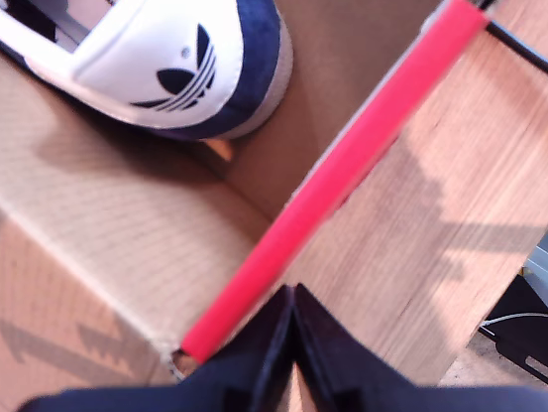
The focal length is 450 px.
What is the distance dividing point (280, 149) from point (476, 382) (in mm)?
802

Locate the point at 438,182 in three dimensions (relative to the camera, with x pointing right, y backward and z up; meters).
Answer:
(0.066, -0.179, 0.010)

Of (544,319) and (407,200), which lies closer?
(407,200)

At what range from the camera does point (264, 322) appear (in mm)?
106

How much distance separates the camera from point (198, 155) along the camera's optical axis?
0.200 metres

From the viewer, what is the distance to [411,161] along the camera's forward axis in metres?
0.180

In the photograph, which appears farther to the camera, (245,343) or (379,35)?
(379,35)

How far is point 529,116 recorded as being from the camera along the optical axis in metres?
0.168

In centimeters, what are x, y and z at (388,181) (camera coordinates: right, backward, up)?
(4.7, -18.4, 1.0)

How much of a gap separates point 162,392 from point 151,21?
3.74 inches

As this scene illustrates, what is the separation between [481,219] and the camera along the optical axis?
0.581ft

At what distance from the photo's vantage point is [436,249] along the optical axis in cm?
18.3

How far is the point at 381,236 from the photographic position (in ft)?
0.615

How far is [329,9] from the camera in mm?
179

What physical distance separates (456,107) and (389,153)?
0.030 m

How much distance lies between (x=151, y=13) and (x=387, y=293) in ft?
0.456

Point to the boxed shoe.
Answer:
(182, 46)
